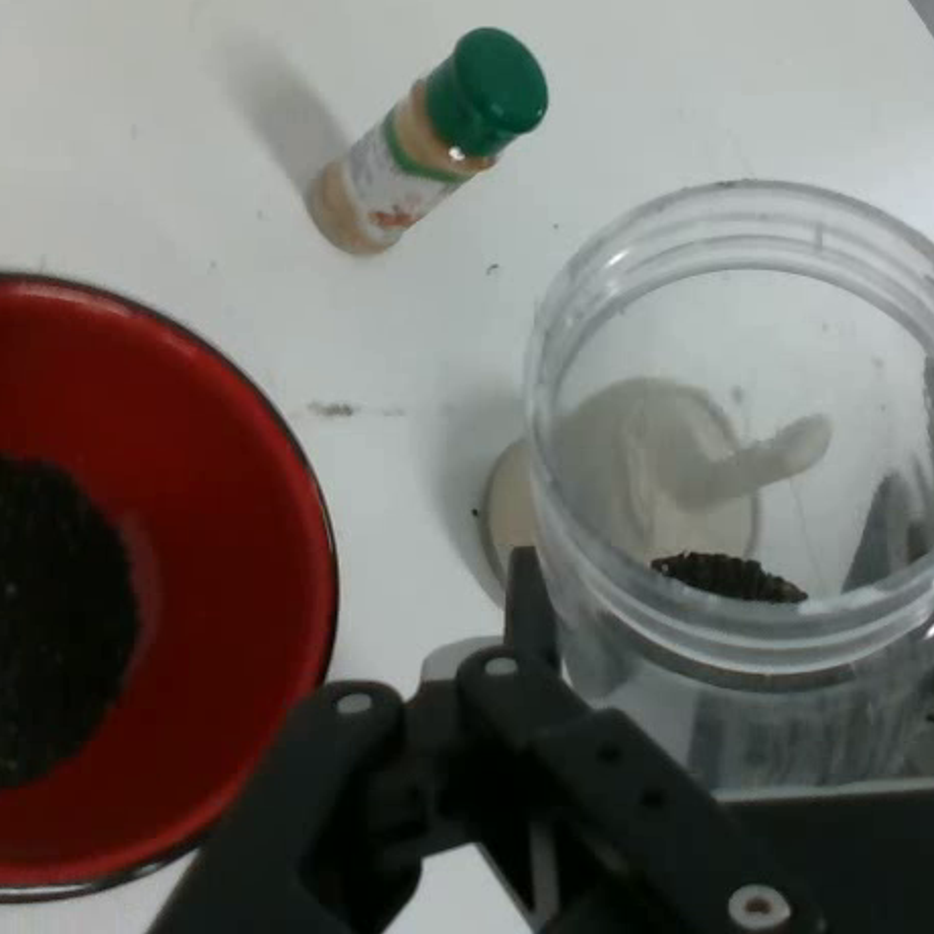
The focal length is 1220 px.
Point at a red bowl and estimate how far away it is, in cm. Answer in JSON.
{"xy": [199, 571], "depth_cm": 35.8}
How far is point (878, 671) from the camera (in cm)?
15.8
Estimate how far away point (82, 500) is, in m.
0.355
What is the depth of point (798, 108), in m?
0.691
